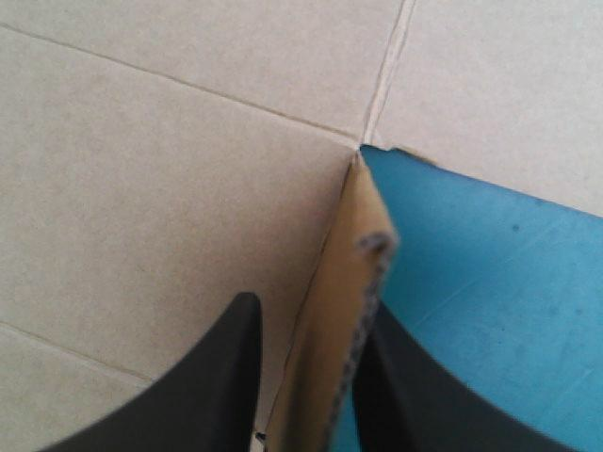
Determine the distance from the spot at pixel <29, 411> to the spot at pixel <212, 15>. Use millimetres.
Between the spot at pixel <29, 411> and the spot at pixel <212, 15>, the distance is 154 millimetres.
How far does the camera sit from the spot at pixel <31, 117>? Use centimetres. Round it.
In this image, the depth of the spot at pixel <31, 117> is roughly 15 centimetres.
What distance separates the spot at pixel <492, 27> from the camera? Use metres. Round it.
From the viewpoint of this photo, the spot at pixel <492, 27> is 0.13 metres away.
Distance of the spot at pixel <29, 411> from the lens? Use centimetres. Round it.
Relative to the camera, the spot at pixel <29, 411> sits at a depth of 17 centimetres.
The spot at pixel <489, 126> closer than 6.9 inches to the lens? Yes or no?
Yes
